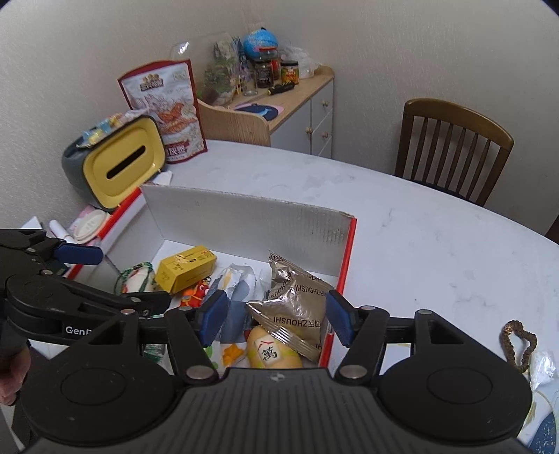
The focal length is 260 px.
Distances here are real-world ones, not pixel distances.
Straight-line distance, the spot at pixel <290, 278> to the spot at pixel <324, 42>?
About 38.6 in
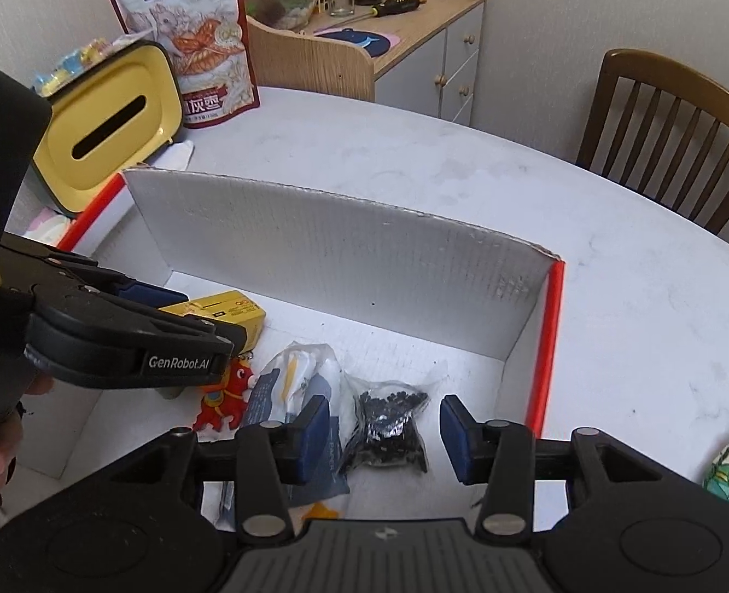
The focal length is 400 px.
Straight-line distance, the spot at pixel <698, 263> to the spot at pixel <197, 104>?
About 22.6 in
